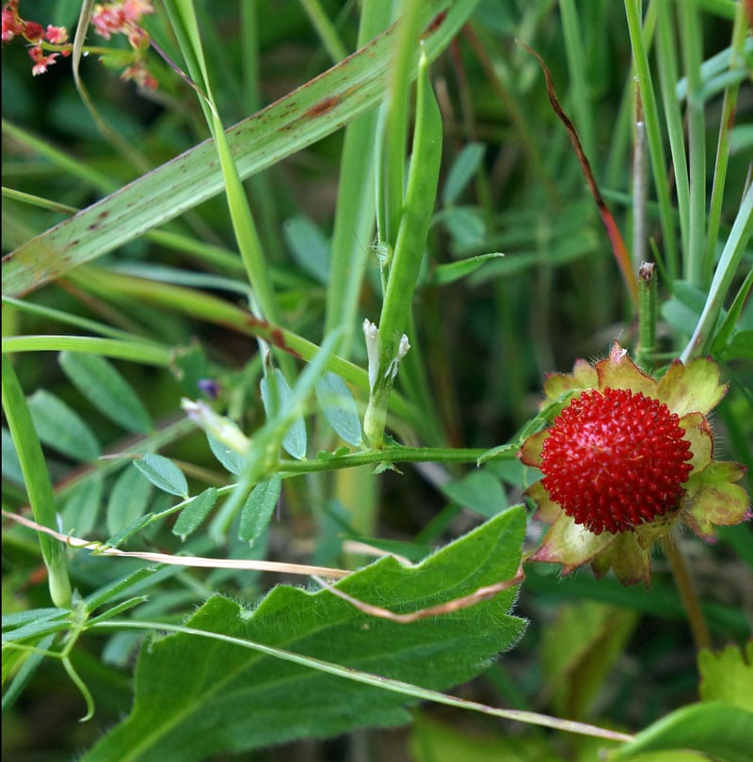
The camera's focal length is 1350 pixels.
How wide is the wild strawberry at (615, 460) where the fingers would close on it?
0.5 inches
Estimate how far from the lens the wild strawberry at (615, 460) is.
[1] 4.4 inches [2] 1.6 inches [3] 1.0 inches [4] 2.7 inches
1
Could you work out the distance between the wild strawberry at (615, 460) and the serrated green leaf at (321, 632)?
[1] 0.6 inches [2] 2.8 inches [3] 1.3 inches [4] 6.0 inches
3
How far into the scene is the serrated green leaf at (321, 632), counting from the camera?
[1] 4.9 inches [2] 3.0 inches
1
